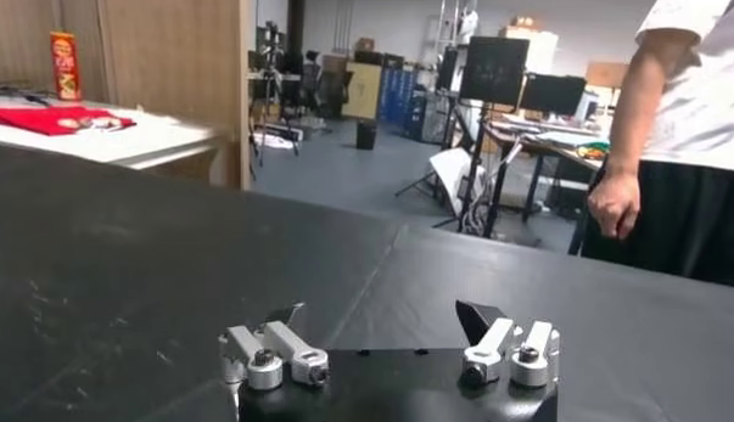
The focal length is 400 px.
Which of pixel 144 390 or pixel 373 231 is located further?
pixel 373 231

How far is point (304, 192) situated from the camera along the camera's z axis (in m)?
3.29

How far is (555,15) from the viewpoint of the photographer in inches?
241.47

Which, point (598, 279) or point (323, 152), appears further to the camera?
point (323, 152)

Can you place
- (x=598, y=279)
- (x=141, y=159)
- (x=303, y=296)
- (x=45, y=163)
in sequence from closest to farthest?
(x=303, y=296) → (x=598, y=279) → (x=45, y=163) → (x=141, y=159)

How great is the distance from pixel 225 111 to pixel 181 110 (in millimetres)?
164

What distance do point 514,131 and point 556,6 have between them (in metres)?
5.02

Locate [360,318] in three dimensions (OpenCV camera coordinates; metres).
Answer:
(-0.006, 0.101, 0.376)

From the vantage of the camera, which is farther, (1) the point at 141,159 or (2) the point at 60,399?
(1) the point at 141,159

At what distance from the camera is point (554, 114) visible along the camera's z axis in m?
3.63

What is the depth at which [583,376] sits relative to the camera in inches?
13.24

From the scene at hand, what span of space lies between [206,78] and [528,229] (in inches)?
98.66

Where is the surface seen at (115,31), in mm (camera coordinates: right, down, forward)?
(-887, -633, 1401)

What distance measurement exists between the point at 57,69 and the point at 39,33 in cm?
51.1

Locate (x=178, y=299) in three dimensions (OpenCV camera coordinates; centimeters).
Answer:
(-17.6, 8.3, 36.9)

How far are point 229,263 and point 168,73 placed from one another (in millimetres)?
1298

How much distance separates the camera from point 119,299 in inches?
14.10

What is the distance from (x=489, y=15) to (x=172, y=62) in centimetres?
615.5

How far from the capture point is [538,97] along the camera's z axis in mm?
3652

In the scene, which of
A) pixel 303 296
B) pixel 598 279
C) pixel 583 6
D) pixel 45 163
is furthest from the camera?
pixel 583 6

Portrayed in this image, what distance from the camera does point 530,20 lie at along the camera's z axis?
245.03 inches

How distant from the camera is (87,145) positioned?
32.89 inches

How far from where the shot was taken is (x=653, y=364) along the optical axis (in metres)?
0.36
